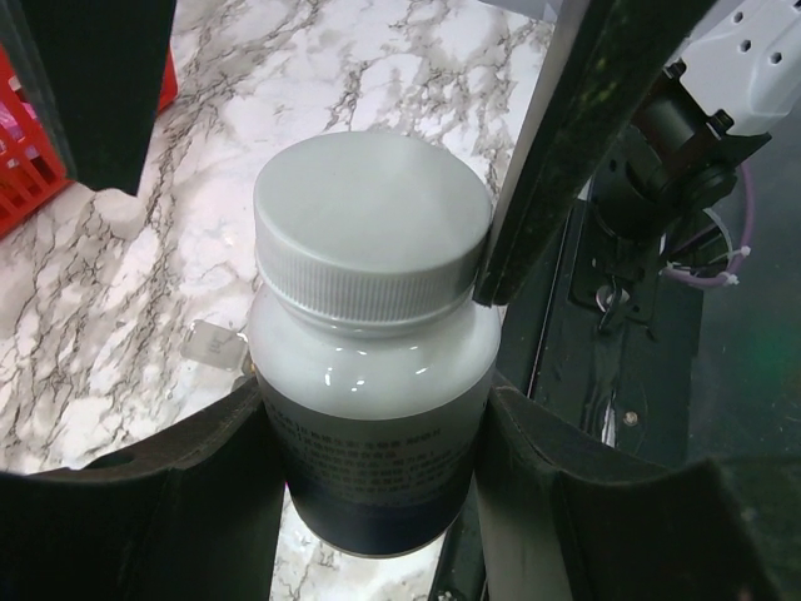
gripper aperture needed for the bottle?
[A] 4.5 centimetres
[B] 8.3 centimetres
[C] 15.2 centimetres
[A]

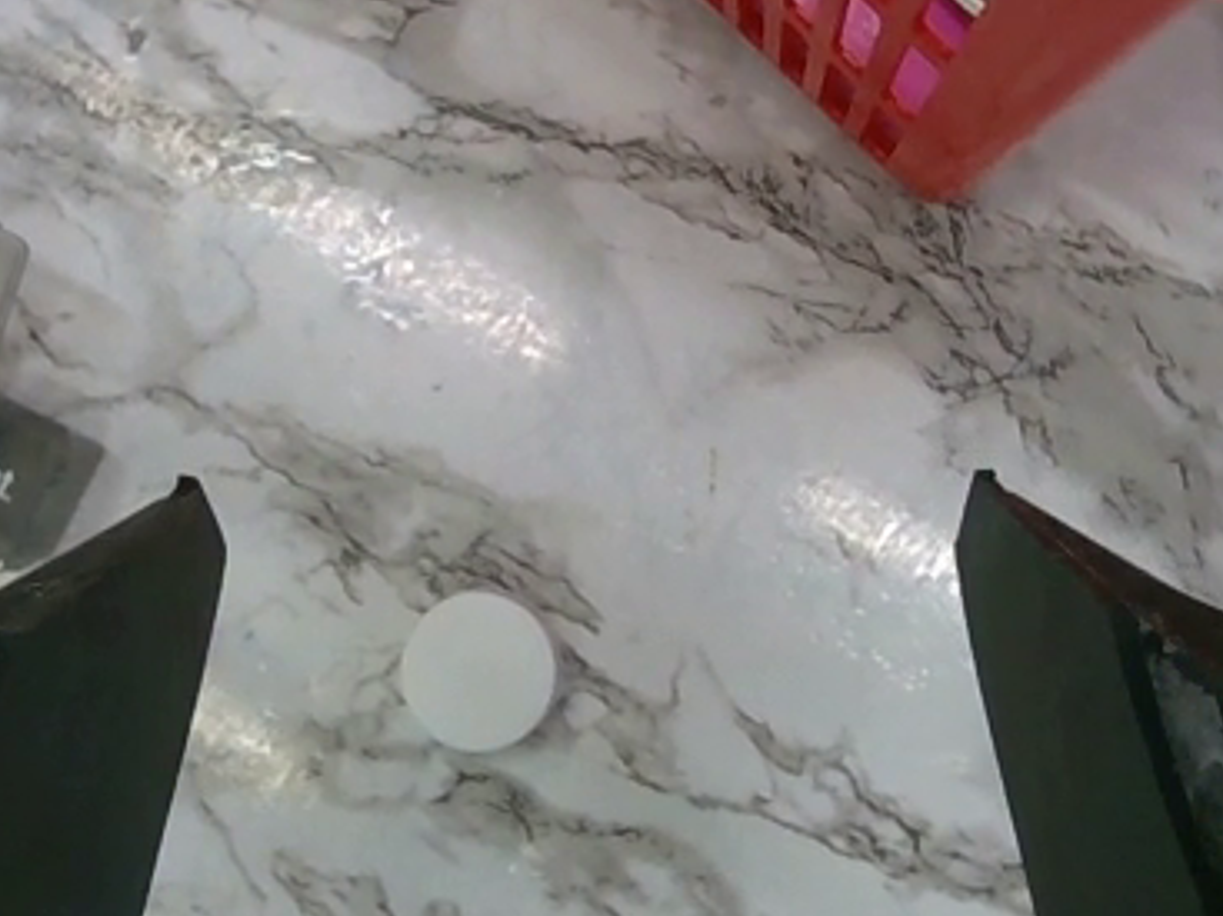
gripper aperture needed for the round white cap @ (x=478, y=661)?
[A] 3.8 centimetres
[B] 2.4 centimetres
[A]

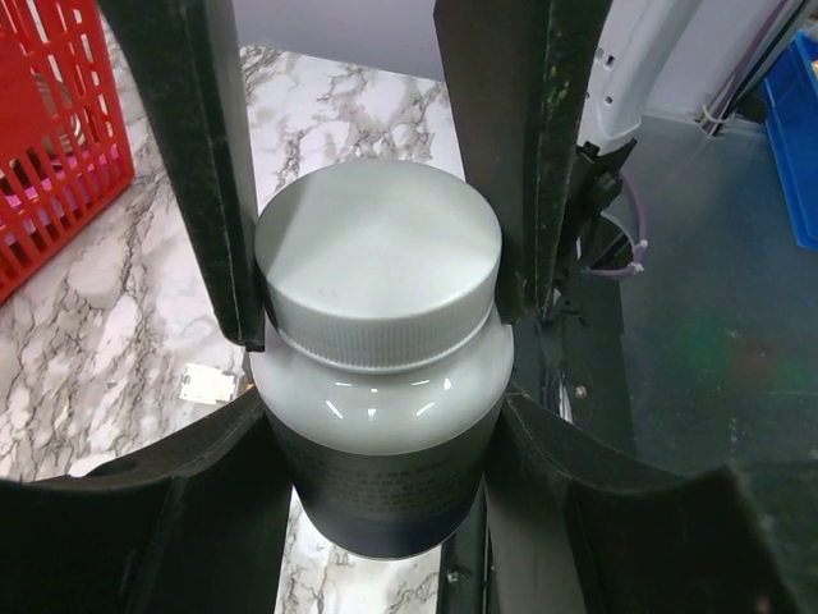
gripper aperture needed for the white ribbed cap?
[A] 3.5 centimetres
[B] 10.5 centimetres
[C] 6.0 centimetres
[A]

